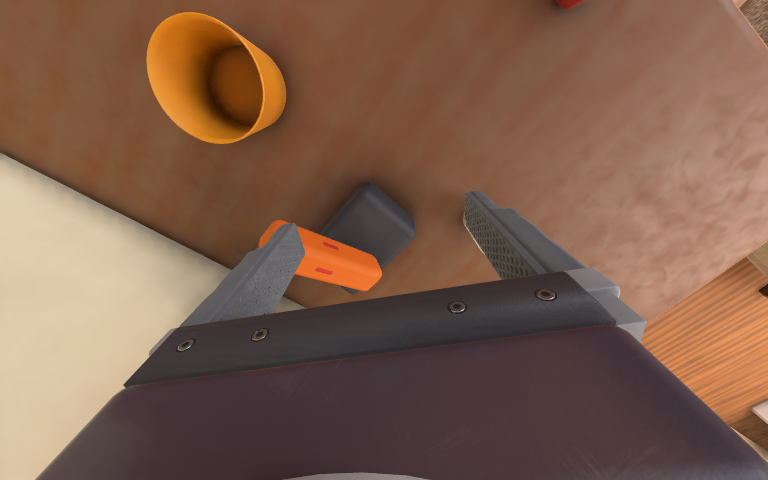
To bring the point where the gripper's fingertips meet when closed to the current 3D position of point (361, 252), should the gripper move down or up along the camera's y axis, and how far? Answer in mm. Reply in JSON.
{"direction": "down", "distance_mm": 24}

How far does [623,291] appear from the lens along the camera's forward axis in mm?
438

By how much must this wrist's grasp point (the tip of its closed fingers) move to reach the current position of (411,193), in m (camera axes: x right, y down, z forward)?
(0.039, -0.052, 0.187)

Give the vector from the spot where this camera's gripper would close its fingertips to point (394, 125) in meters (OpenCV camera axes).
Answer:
(0.015, -0.128, 0.151)

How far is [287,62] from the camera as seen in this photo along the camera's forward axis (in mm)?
309

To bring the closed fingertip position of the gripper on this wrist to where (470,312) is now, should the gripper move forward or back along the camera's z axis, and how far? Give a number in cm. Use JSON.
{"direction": "back", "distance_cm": 12.0}

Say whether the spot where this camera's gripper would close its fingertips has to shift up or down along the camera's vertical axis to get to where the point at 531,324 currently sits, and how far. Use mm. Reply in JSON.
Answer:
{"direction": "down", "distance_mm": 28}

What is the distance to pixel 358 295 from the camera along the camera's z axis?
447 mm

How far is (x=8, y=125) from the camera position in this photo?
1.119 feet

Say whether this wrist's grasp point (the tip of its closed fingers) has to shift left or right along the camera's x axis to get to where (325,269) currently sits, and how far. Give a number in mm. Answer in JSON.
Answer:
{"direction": "left", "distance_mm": 53}

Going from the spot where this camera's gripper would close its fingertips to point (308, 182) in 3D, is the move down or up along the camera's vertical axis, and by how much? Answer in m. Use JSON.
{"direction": "up", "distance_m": 0.066}

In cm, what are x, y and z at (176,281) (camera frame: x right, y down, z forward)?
(-27.0, 5.4, 36.4)

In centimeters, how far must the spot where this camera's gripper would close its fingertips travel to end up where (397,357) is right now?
13.3

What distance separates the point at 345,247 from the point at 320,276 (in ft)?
0.132

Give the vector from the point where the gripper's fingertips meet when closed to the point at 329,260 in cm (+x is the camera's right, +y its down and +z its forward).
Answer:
(-4.8, 2.9, 7.2)

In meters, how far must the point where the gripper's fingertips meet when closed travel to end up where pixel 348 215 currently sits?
0.150

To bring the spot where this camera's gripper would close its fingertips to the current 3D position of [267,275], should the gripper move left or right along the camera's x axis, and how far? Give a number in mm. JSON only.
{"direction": "left", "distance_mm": 56}

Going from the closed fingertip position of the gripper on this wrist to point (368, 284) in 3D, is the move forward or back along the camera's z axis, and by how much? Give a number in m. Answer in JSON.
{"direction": "forward", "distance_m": 0.121}

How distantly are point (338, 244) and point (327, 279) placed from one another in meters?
0.036

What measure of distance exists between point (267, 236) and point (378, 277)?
4.86 inches
